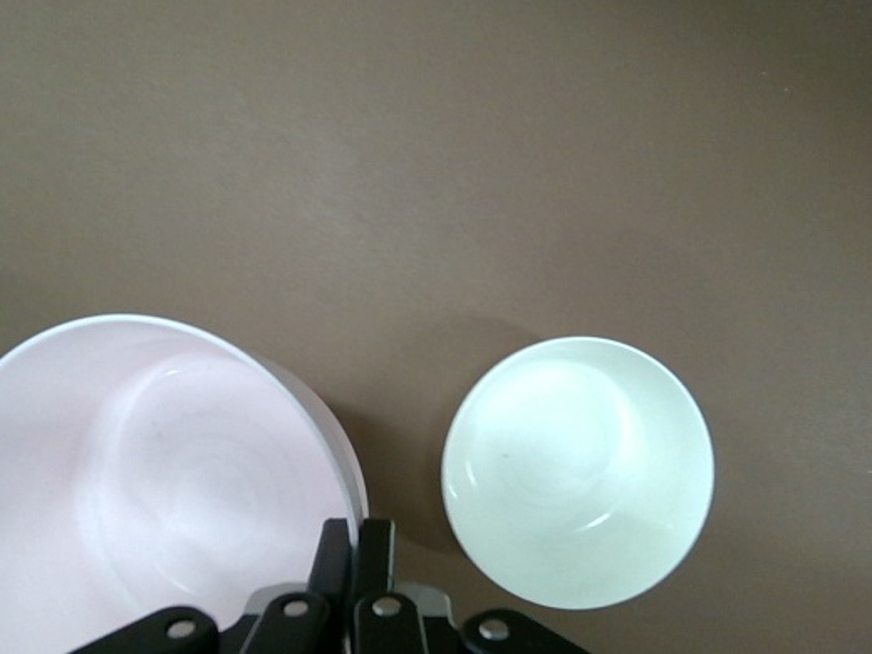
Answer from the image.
the white bowl at (577, 465) measured width: 12.2 cm
